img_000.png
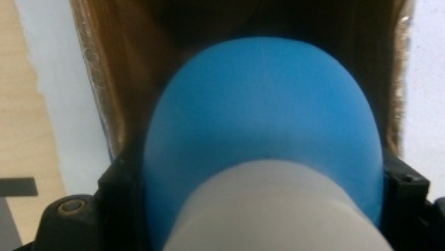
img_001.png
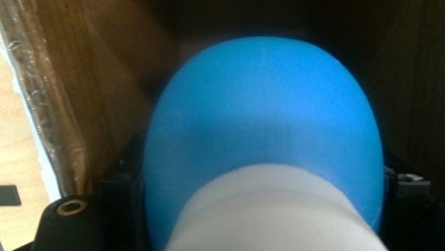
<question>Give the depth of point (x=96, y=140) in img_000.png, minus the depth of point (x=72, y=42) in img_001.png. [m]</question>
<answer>0.207 m</answer>
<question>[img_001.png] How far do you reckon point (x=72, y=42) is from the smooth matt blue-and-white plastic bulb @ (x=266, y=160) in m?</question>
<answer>about 0.057 m</answer>
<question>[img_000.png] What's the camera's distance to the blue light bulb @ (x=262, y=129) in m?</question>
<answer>about 0.072 m</answer>
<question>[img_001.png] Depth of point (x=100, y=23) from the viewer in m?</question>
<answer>about 0.094 m</answer>
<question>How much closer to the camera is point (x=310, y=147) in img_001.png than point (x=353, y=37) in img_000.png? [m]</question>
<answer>0.046 m</answer>
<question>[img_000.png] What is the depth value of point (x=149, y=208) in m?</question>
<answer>about 0.080 m</answer>
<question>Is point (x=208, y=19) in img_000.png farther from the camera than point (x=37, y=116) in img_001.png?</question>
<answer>yes</answer>
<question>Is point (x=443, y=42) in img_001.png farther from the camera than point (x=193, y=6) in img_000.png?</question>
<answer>no</answer>
